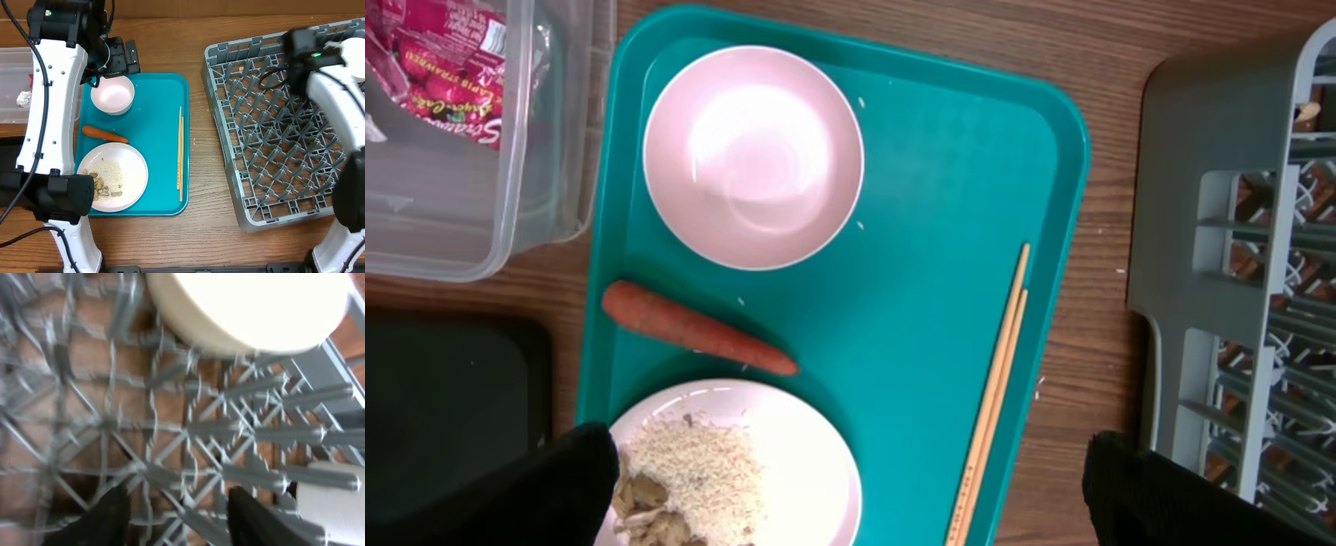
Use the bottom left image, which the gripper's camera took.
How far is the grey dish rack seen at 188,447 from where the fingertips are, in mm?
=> The grey dish rack seen at 188,447 is 139 mm away.
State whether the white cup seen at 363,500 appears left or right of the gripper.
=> Going by the photo, right.
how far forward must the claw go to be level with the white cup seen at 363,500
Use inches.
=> Approximately 3.2 in.
